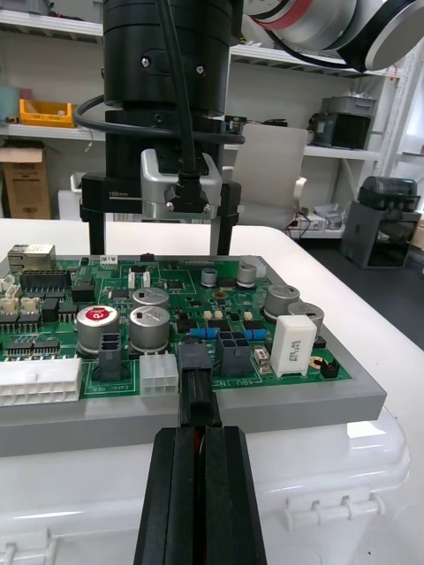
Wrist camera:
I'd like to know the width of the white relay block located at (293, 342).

0.6 inches

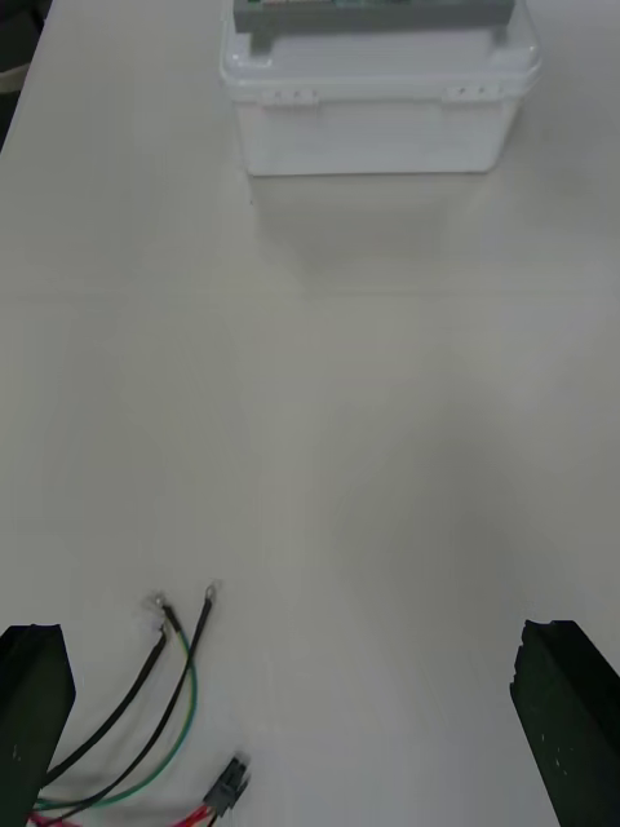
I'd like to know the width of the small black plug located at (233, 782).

0.6 inches

